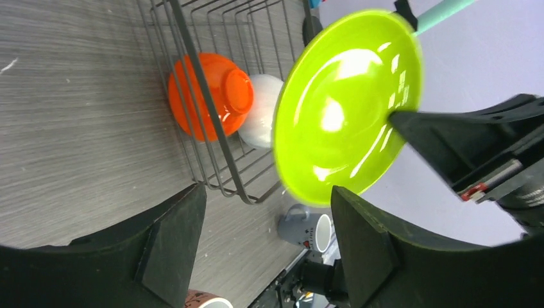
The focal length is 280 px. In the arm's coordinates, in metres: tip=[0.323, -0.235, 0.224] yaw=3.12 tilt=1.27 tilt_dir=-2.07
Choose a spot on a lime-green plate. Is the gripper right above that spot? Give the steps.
Lime-green plate: pixel (354, 81)
Where the gripper would land: (87, 190)
Offset right in the image: about 0.084 m
Offset up in the image: about 0.084 m
Image right, in the arm's axes = (cos(yaw), sin(yaw)) = (cos(3.12), sin(3.12)) = (-1.000, 0.022)
Image up, in the arm's axes = (-sin(yaw), cos(yaw)) = (-0.022, -1.000)
Move = offset right * image right + offset up * image up = 0.084 * (-1.000, 0.022) + 0.084 * (-0.022, -1.000) = (-0.086, -0.082) m
Goal = tip + move = (0.323, -0.235) + (-0.086, -0.082) = (0.237, -0.317) m
Distance to move = sqrt((-0.086)^2 + (-0.082)^2) = 0.119 m
Lined up (within 0.02 m)? 0.119 >= 0.02, so no
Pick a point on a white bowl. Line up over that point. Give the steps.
White bowl: pixel (255, 129)
Where the gripper would land: (87, 190)
Offset right in the image: about 0.188 m
Offset up in the image: about 0.088 m
Image right, in the arm's axes = (cos(yaw), sin(yaw)) = (cos(3.12), sin(3.12)) = (-1.000, 0.022)
Image up, in the arm's axes = (-sin(yaw), cos(yaw)) = (-0.022, -1.000)
Move = offset right * image right + offset up * image up = 0.188 * (-1.000, 0.022) + 0.088 * (-0.022, -1.000) = (-0.190, -0.084) m
Goal = tip + move = (0.323, -0.235) + (-0.190, -0.084) = (0.133, -0.319) m
Distance to move = sqrt((-0.190)^2 + (-0.084)^2) = 0.208 m
Lined up to begin with (within 0.02 m)? 0.208 >= 0.02, so no
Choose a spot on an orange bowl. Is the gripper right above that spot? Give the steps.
Orange bowl: pixel (227, 79)
Where the gripper would land: (87, 190)
Offset right in the image: about 0.093 m
Offset up in the image: about 0.122 m
Image right, in the arm's axes = (cos(yaw), sin(yaw)) = (cos(3.12), sin(3.12)) = (-1.000, 0.022)
Image up, in the arm's axes = (-sin(yaw), cos(yaw)) = (-0.022, -1.000)
Move = offset right * image right + offset up * image up = 0.093 * (-1.000, 0.022) + 0.122 * (-0.022, -1.000) = (-0.096, -0.120) m
Goal = tip + move = (0.323, -0.235) + (-0.096, -0.120) = (0.227, -0.355) m
Distance to move = sqrt((-0.096)^2 + (-0.120)^2) = 0.154 m
Lined up (within 0.02 m)? 0.154 >= 0.02, so no
